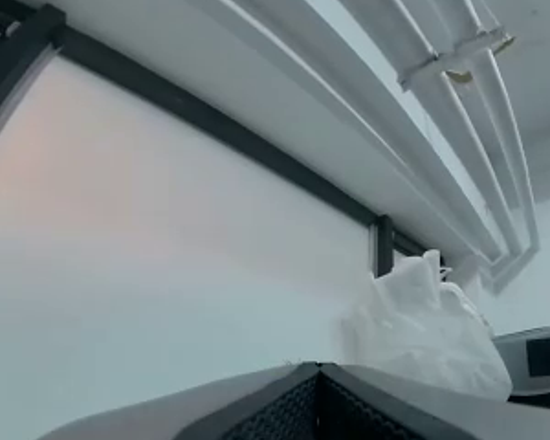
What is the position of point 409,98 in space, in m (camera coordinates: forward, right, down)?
(1.022, 0.551, -0.519)

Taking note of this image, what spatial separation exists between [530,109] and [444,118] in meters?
2.217

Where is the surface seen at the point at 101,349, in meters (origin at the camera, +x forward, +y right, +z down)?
(0.611, -0.440, 0.315)

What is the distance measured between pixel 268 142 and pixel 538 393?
3.567ft

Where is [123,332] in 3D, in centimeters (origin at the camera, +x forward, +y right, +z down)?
(65.7, -39.7, 28.6)

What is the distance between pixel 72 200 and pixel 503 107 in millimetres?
1559

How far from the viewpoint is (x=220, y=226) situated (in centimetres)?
92.4

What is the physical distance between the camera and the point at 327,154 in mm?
1097

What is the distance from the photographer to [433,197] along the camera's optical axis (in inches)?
53.40

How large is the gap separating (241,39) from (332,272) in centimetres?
95.7

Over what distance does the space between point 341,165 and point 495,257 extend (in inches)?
94.89

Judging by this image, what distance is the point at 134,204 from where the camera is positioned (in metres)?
0.767

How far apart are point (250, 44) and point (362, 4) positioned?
0.371 metres

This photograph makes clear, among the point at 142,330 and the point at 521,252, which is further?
the point at 521,252

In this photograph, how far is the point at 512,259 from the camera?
221.4 cm

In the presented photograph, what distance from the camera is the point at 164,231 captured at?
800 millimetres

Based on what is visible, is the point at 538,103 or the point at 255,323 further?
the point at 538,103

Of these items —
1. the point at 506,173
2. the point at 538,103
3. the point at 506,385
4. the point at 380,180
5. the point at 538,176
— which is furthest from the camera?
the point at 506,173

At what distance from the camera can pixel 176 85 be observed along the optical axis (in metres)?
0.877

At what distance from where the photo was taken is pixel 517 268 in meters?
2.141

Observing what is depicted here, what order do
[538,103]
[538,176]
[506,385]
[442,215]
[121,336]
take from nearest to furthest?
[506,385]
[121,336]
[442,215]
[538,103]
[538,176]

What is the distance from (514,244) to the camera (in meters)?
2.027

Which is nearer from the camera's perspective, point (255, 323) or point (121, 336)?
point (121, 336)
